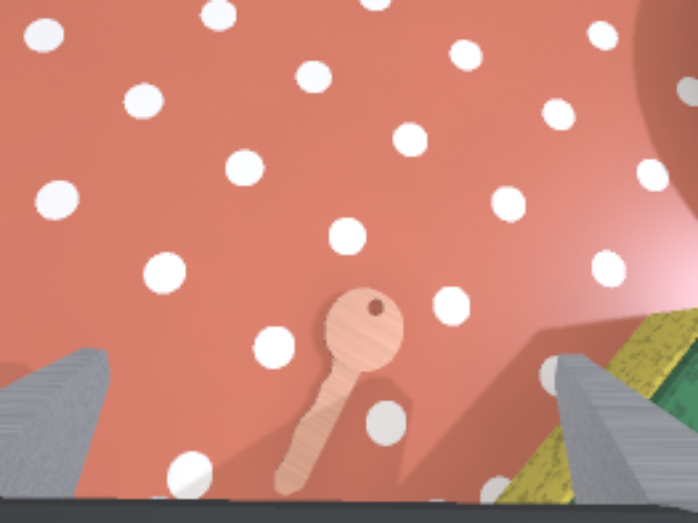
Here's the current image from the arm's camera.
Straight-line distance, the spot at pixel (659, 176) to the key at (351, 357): 10.2 cm.
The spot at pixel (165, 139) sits 17.1 cm from the camera.
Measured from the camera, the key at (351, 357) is 16.6 cm away.
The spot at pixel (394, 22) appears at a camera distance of 18.3 cm.
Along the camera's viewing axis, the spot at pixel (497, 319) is 17.4 cm out.
